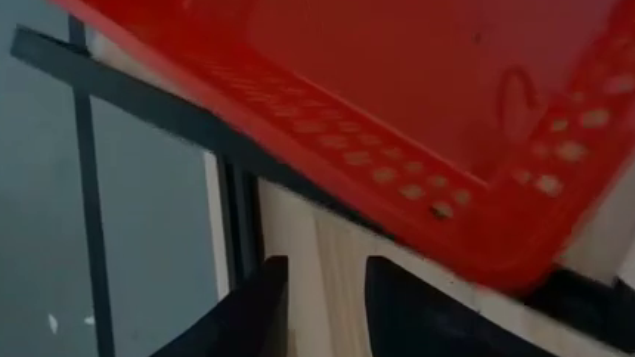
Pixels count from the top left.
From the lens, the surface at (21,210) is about 1.55 m away.
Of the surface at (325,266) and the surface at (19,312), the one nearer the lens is the surface at (325,266).
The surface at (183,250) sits 1.31 m from the camera.
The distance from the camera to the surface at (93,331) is 1.43 m.
